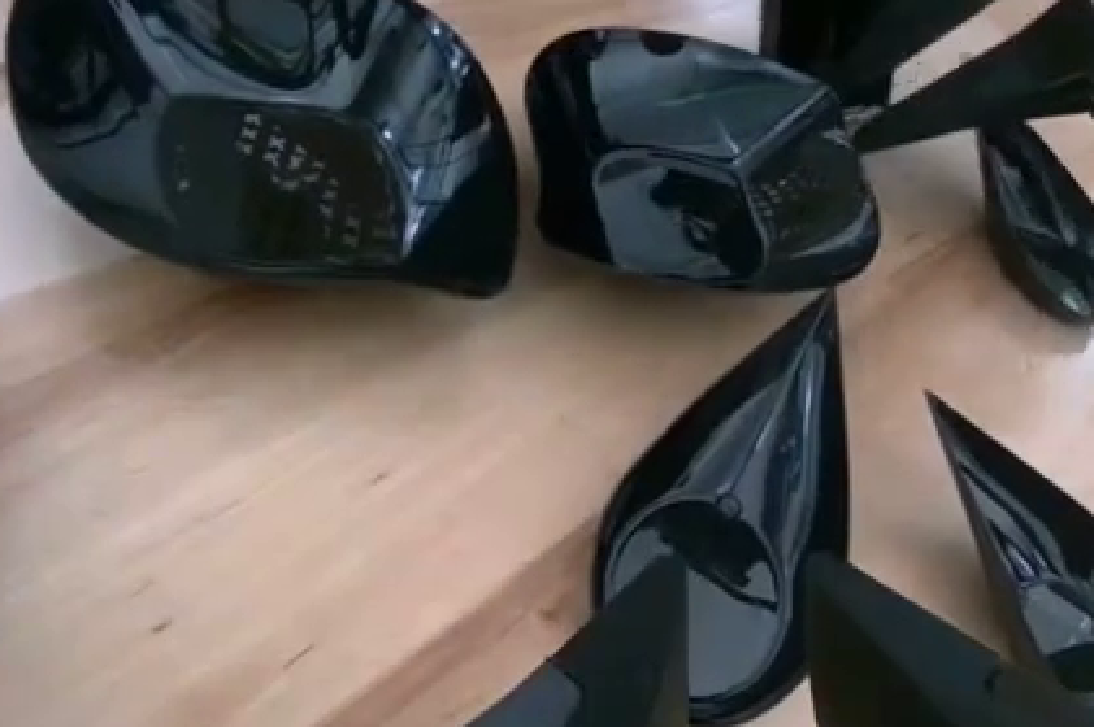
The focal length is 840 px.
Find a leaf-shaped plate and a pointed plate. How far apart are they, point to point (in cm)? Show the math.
Leaf-shaped plate: pixel (705, 188), depth ≈ 20.0 cm
Pointed plate: pixel (1087, 606), depth ≈ 18.8 cm
Gap in the image plane ≈ 13.0 cm
Depth gap = 20.0 - 18.8 = 1.2 cm
Straight-line distance = √(gap in the image plane² + depth gap²) = √(13.0² + 1.2²) = 13.1 cm
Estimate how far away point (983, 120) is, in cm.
24.6
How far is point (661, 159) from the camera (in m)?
0.199
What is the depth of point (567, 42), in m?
0.196
